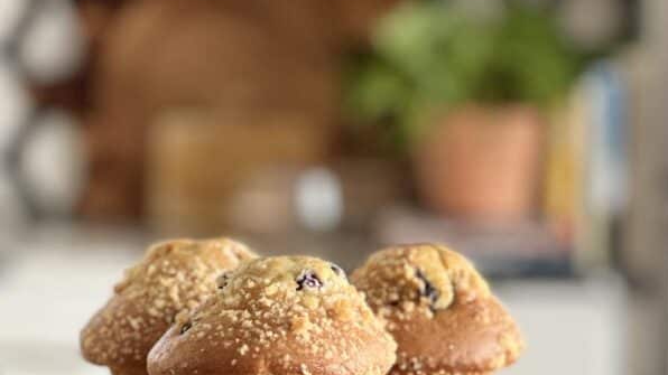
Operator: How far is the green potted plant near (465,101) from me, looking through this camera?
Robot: 3.03 m
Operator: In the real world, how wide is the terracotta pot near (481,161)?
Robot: 0.14 m
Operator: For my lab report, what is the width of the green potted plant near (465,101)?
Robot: 0.24 m
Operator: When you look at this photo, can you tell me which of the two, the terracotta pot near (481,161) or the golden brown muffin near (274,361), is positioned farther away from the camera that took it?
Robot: The terracotta pot
